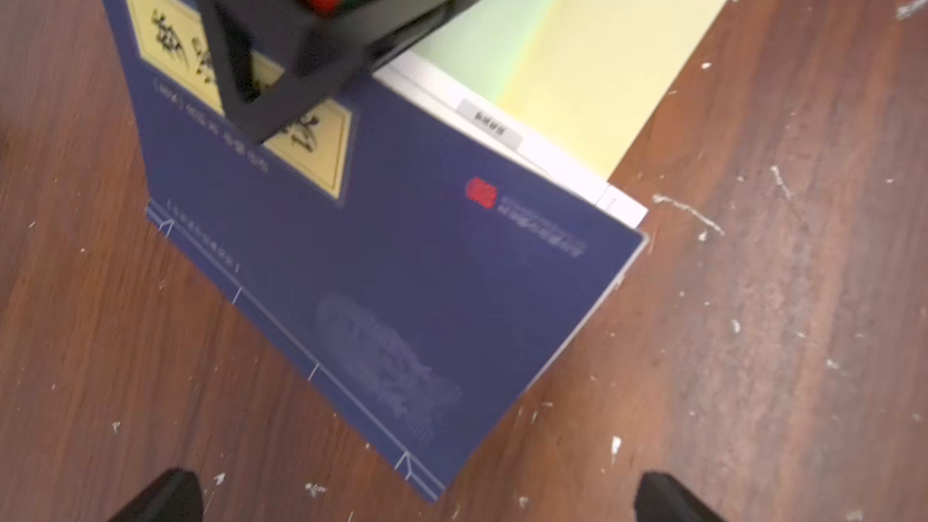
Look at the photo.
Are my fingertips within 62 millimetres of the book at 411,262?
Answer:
yep
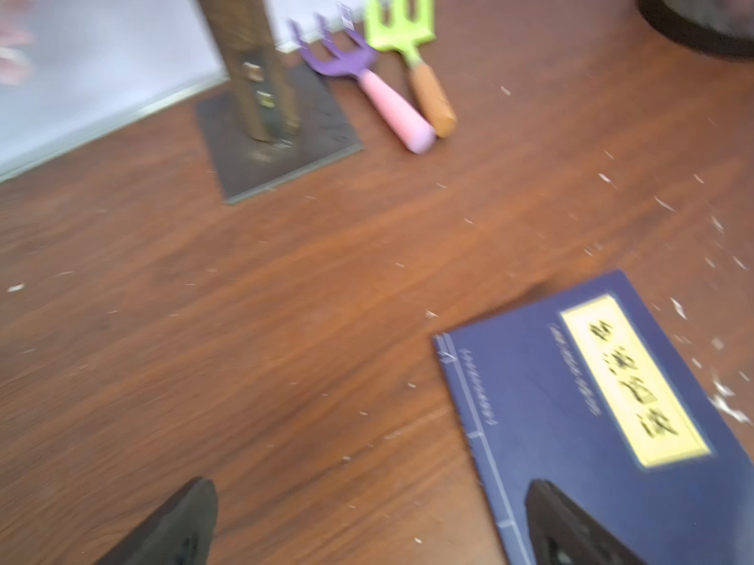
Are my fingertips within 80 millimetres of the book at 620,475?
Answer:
nope
